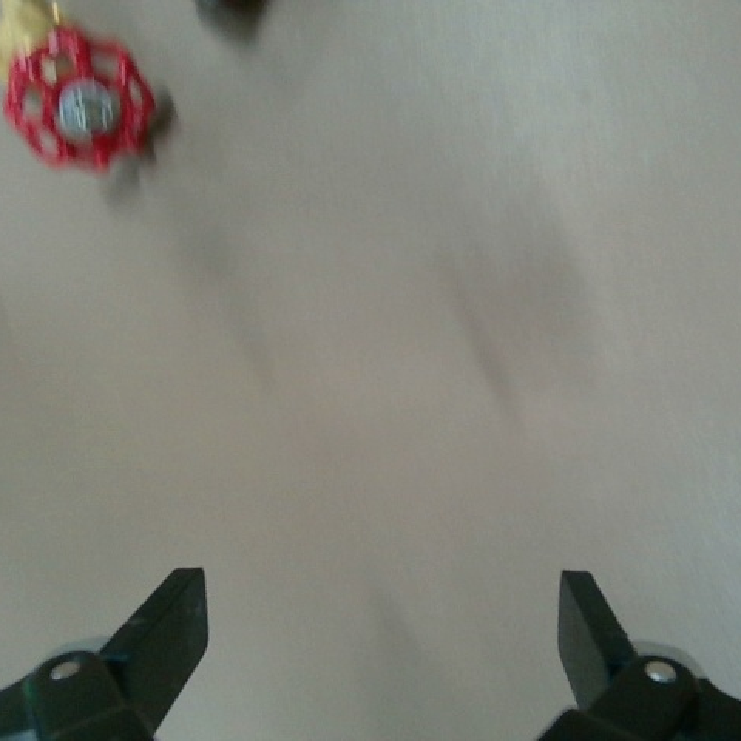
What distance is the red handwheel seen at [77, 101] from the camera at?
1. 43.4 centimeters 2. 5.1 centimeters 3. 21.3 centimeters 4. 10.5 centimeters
3
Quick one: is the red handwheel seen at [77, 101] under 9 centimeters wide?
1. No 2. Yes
2
